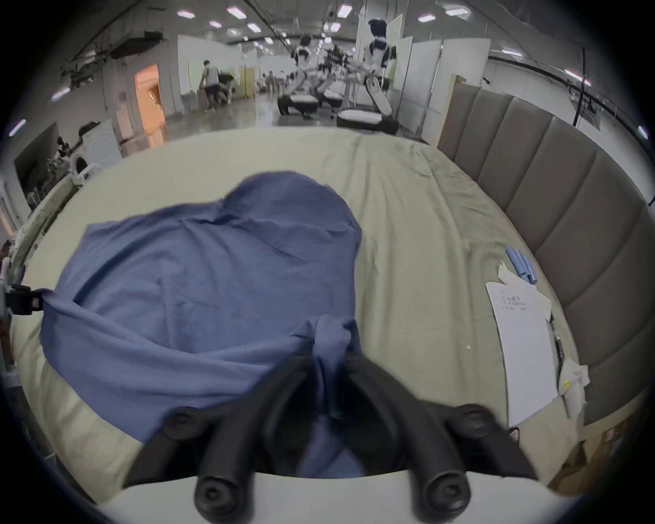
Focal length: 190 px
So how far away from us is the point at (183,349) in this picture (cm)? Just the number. 14.3
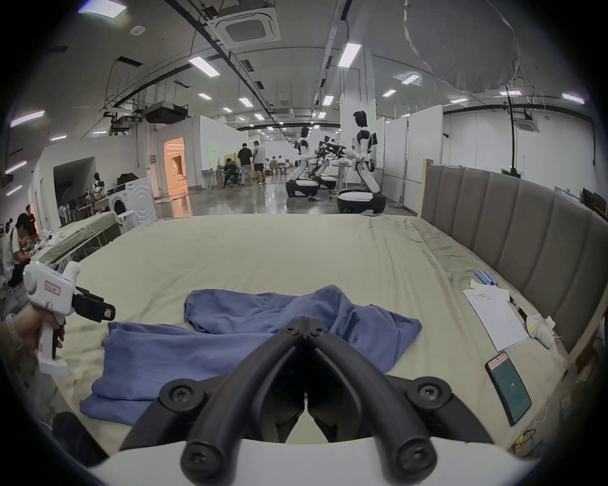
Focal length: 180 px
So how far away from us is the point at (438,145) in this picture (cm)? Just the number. 178.6
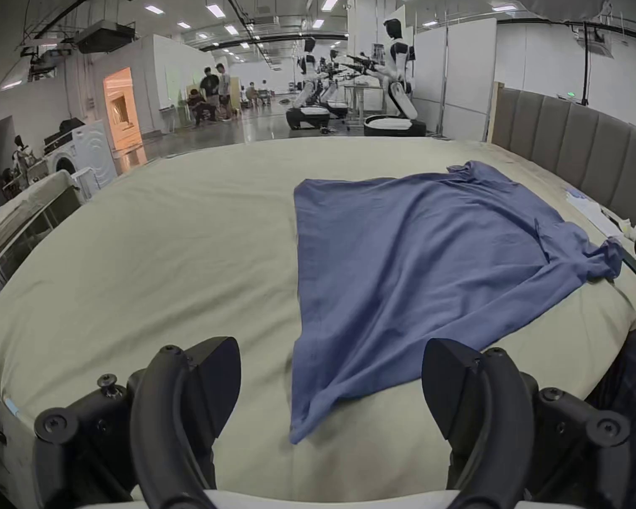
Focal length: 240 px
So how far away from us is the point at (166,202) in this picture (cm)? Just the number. 51.6
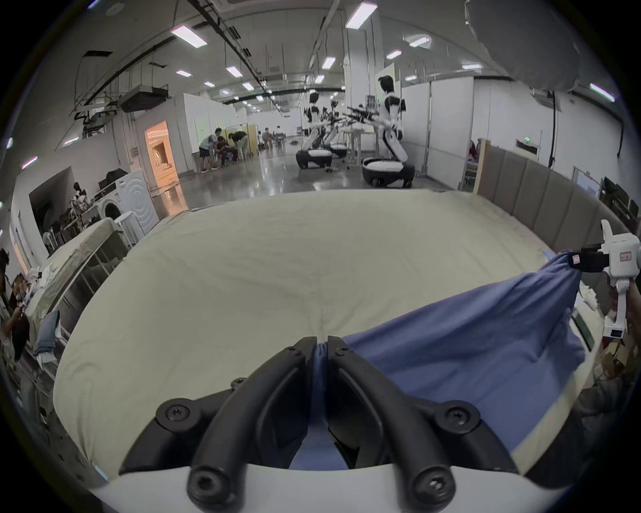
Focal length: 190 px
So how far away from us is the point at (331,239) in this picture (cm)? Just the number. 54.4
